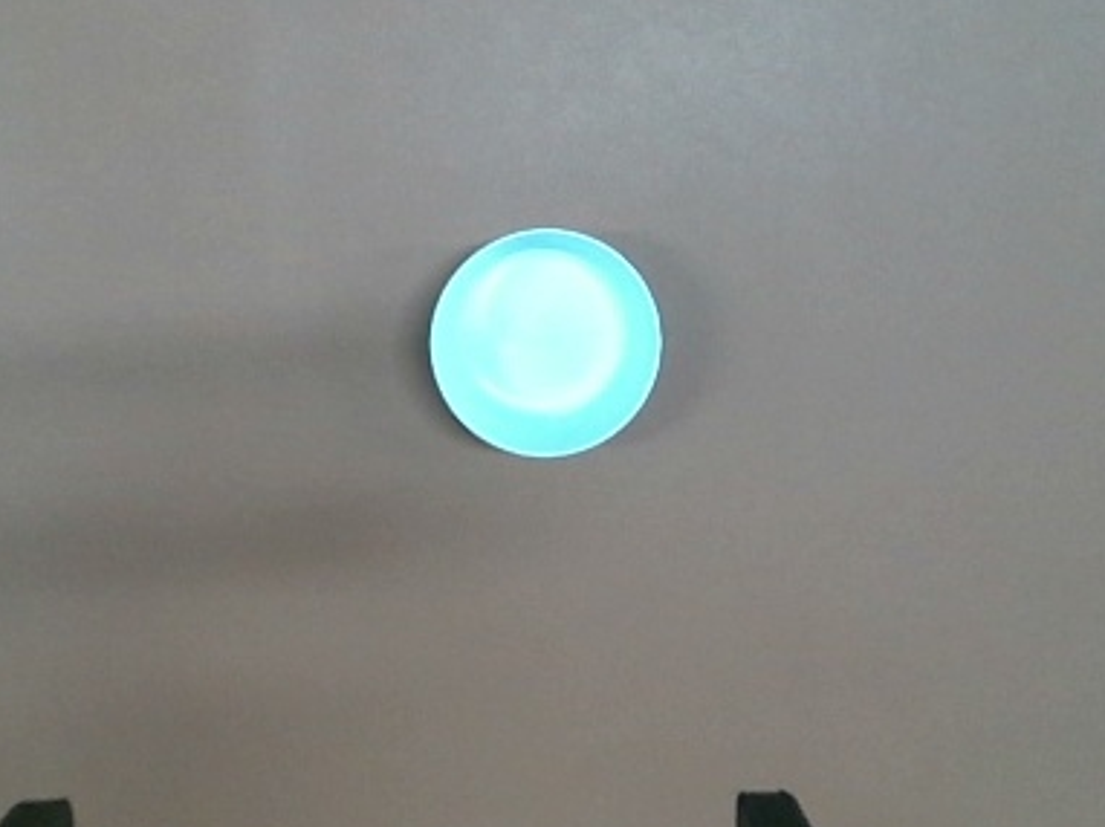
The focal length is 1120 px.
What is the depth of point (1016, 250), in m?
0.61
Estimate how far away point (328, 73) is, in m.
0.60
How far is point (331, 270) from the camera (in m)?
0.62
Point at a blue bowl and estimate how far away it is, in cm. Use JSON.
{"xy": [548, 322], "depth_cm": 61.3}
